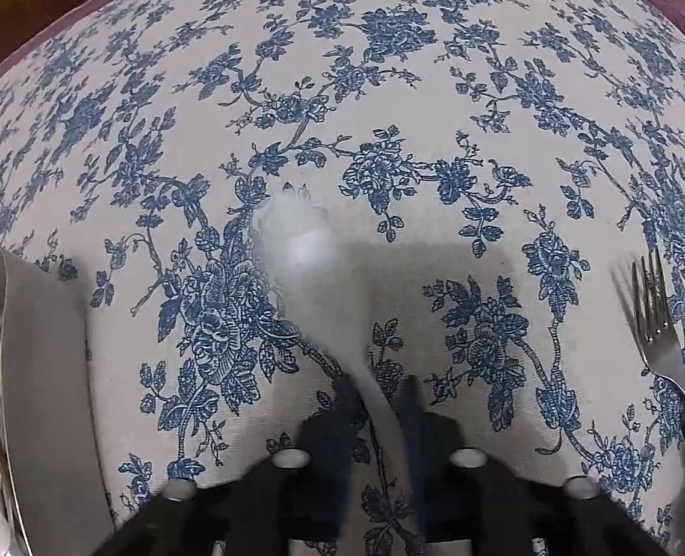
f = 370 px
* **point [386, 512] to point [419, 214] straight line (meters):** 0.117
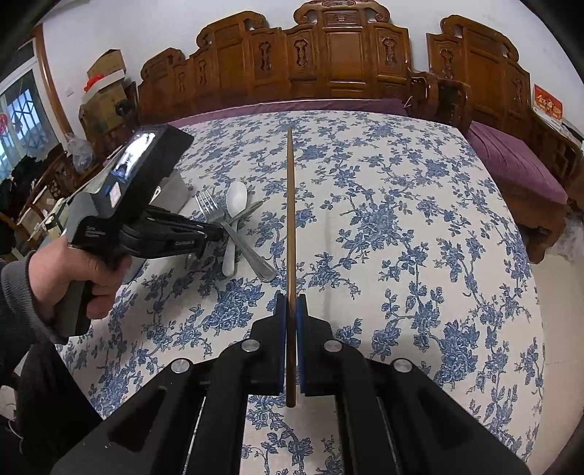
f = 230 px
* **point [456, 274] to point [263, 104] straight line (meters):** 1.267
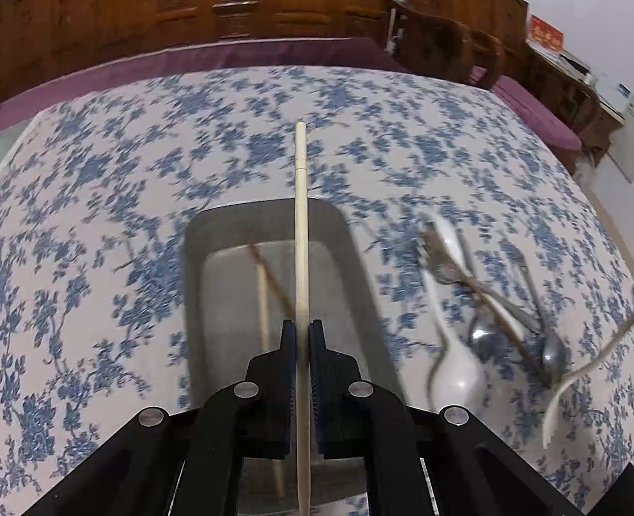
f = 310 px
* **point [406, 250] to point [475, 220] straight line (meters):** 0.115
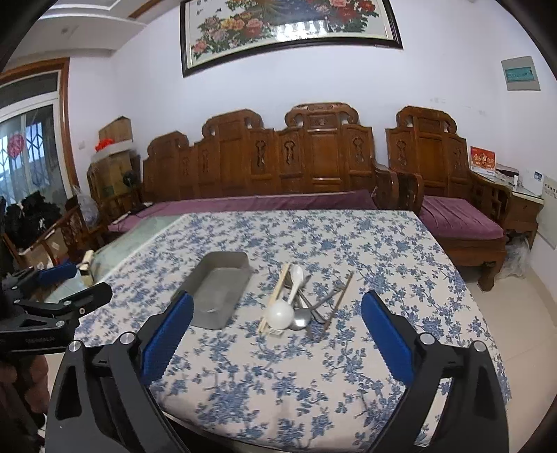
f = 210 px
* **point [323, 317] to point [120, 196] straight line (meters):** 2.042
